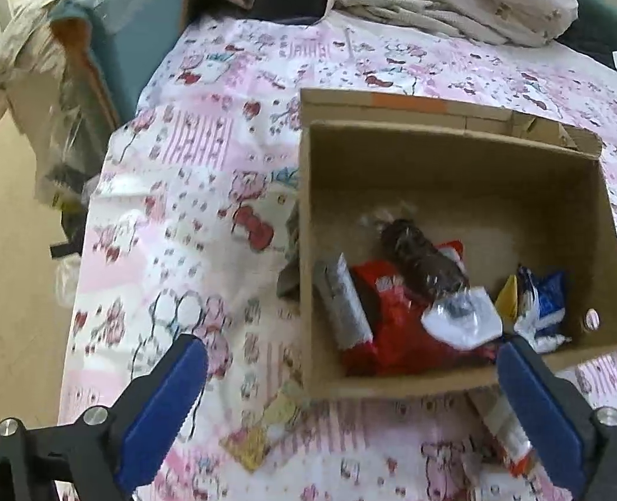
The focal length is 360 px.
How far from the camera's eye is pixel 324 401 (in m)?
0.29

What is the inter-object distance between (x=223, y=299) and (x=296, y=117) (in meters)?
0.30

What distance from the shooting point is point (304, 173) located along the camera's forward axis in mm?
238

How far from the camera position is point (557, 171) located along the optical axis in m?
0.29

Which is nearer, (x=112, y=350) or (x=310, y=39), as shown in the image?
(x=112, y=350)

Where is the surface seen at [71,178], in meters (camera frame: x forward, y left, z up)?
(0.567, 0.451, 0.128)

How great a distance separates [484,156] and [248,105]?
35.6cm

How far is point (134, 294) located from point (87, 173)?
0.39m

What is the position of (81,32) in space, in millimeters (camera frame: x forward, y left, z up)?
(318, 289, 258)

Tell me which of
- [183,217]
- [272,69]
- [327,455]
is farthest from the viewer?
[272,69]

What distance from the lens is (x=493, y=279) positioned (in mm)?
326

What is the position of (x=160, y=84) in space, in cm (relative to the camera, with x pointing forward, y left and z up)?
(52.9, 25.7, 27.3)

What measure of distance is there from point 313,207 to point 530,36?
99.2 centimetres

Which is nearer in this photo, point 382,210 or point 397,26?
point 382,210

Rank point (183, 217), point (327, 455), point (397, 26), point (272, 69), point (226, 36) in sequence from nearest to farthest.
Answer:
point (327, 455)
point (183, 217)
point (272, 69)
point (226, 36)
point (397, 26)

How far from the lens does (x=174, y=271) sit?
35.1 centimetres

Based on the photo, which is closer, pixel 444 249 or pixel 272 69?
pixel 444 249

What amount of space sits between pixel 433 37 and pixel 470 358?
0.80m

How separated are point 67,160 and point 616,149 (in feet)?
3.53

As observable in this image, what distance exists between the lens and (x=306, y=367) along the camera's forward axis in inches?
8.16

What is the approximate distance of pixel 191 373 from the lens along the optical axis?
101 millimetres

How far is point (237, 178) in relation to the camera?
43.1cm

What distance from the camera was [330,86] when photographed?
55.6 centimetres
